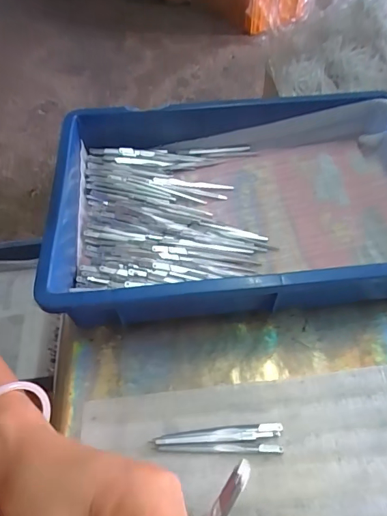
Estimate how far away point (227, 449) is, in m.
0.332
